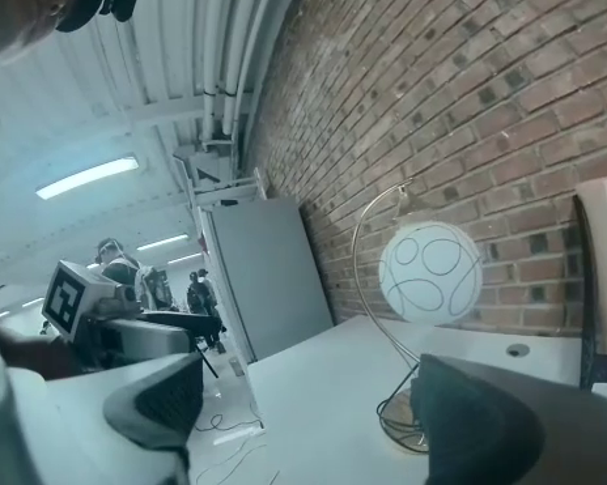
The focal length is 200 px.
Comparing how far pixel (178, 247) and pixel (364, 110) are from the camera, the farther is pixel (178, 247).
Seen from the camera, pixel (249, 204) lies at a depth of 41.2 in.
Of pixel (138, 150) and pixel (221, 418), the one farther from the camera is pixel (138, 150).
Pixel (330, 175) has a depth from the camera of 36.4 in.
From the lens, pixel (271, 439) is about 12.0 in away.
